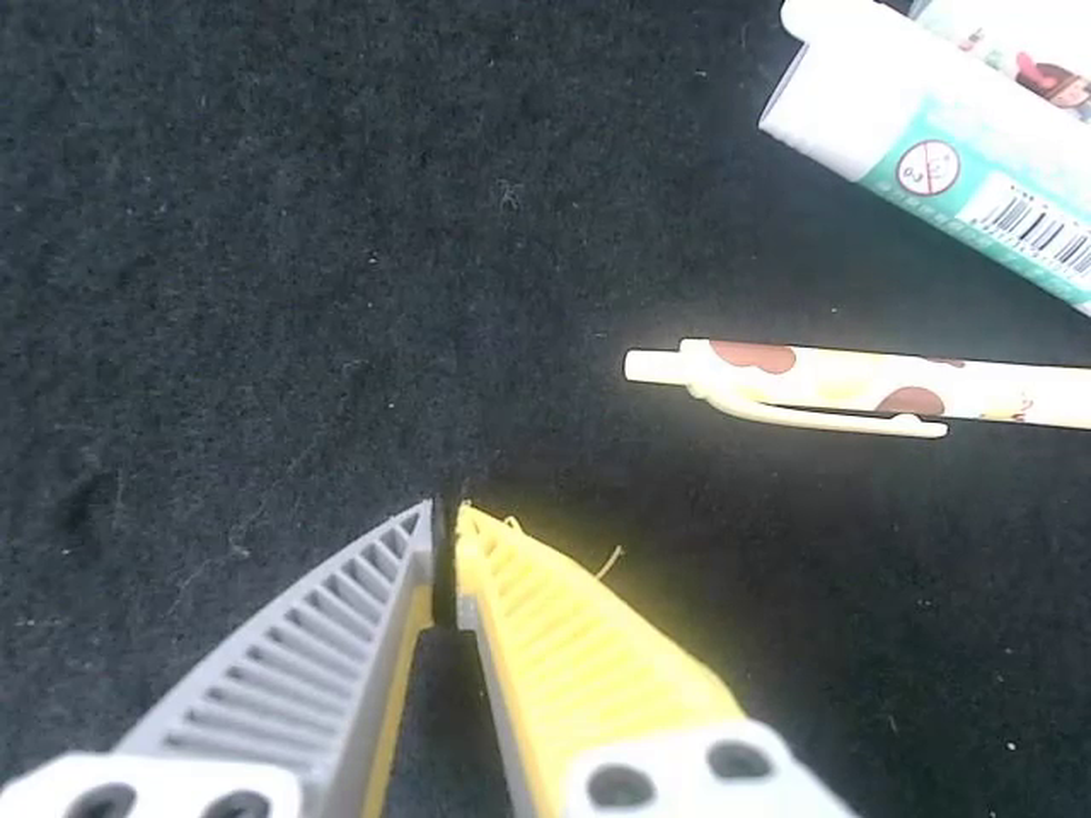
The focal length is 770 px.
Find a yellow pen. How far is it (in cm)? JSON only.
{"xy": [853, 385], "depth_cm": 13.9}
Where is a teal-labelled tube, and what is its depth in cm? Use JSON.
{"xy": [955, 144], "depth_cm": 13.6}
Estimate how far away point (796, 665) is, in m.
0.140
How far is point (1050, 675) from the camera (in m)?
0.142
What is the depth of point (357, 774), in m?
0.083
